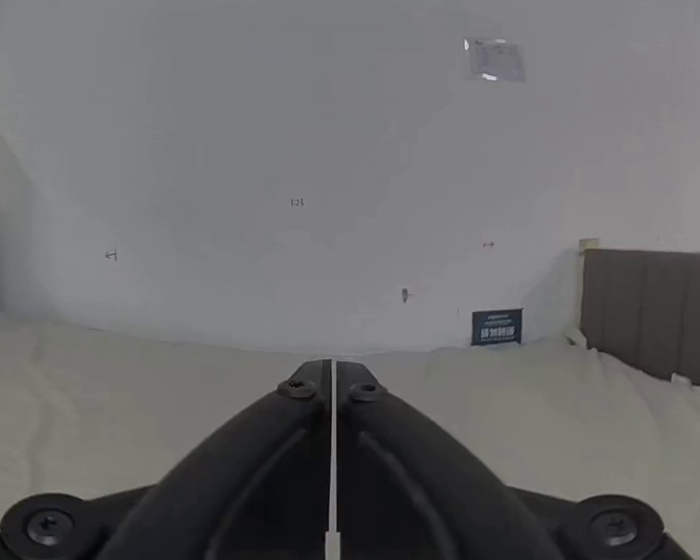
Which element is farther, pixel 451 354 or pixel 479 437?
pixel 451 354

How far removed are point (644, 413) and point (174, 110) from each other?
150.7 cm

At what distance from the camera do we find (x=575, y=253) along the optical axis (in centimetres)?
124.1

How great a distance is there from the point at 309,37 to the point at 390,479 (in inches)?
53.28

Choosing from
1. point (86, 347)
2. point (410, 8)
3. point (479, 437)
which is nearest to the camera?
point (479, 437)

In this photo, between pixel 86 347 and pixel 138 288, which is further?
pixel 138 288

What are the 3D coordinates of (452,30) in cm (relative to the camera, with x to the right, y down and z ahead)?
(36.3, -82.6, 114.4)

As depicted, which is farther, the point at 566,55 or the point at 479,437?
the point at 566,55

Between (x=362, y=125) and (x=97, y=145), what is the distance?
93.4cm

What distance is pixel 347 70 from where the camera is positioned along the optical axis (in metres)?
1.156

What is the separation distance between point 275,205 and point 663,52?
1.701 metres

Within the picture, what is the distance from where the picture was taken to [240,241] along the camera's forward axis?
1213 mm

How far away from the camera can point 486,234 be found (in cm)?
122.7

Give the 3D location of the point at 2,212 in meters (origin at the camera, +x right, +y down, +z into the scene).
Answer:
(-1.374, -0.183, 1.184)

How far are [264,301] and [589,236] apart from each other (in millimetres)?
1106

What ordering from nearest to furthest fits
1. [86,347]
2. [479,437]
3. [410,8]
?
[479,437] → [86,347] → [410,8]

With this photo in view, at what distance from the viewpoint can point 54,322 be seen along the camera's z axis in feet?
3.704

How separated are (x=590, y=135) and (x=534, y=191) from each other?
32.3 cm

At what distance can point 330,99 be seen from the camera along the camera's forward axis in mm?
1167

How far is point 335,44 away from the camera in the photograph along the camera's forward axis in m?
1.143

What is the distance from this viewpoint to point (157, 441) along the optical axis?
596 mm

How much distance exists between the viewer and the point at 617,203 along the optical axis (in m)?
1.225

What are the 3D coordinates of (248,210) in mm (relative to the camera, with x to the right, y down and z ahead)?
(-315, -211, 1203)
